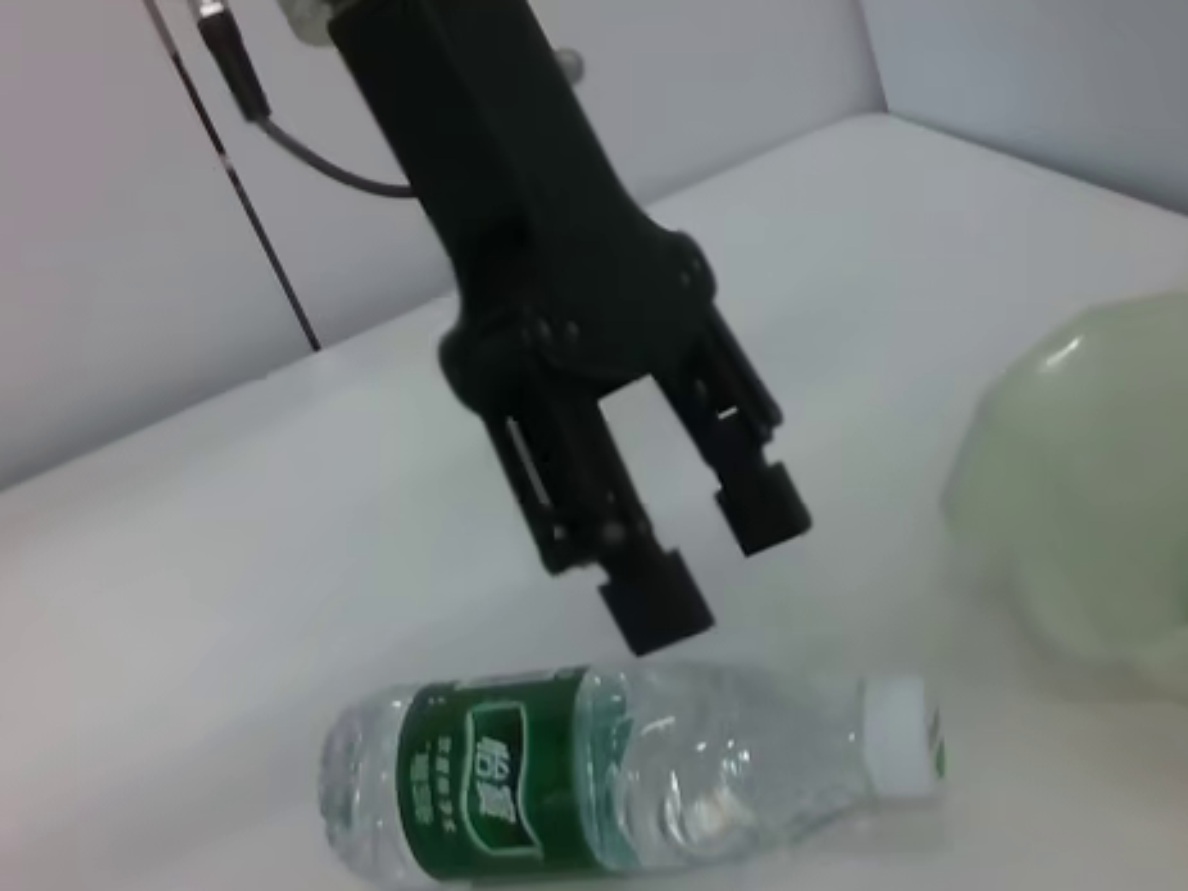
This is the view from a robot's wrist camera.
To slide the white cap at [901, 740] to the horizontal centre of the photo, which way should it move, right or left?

Left

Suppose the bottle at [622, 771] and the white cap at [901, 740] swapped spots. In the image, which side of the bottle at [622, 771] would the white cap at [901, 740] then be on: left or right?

Left

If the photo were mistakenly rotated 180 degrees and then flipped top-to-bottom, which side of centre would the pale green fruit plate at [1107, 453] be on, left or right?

Left

